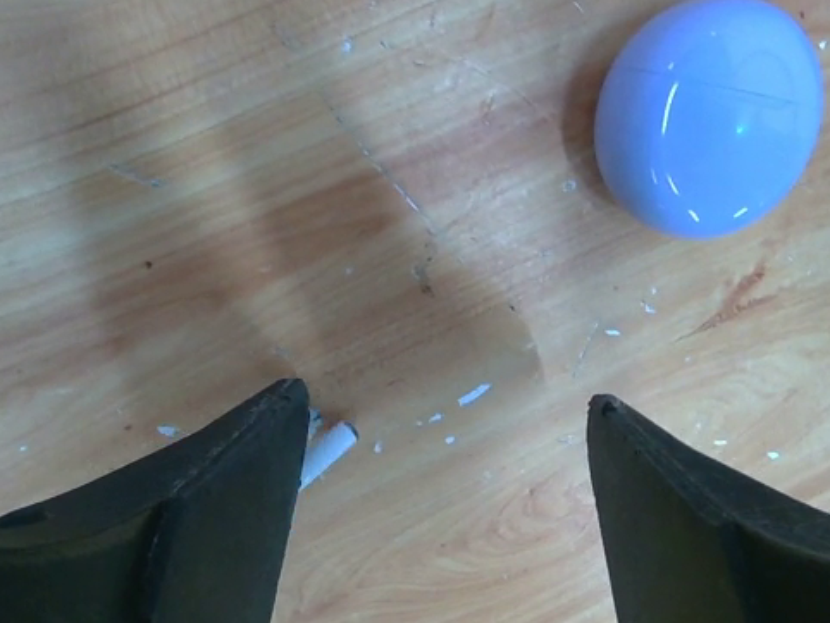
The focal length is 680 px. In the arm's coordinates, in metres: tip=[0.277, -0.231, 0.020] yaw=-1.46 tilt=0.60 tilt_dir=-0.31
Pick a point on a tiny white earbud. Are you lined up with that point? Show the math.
Tiny white earbud: pixel (329, 450)
Going straight down, the gripper lands at: (429, 379)
Gap right in the image ≈ -0.024 m
Gap up in the image ≈ -0.015 m
Image right, in the arm's axes = (cos(yaw), sin(yaw)) = (cos(-1.46), sin(-1.46)) = (0.111, -0.994)
Image up, in the arm's axes = (-sin(yaw), cos(yaw)) = (0.994, 0.111)
Move = gap right · image right + gap up · image up = -0.024 · (0.111, -0.994) + (-0.015) · (0.994, 0.111) = (-0.018, 0.022) m
New position = tip + move = (0.277, -0.231) + (-0.018, 0.022) = (0.259, -0.209) m
Length of the move = √((-0.018)² + 0.022²) = 0.028 m
Lined up (within 0.02 m)? 0.028 ≥ 0.02, so no
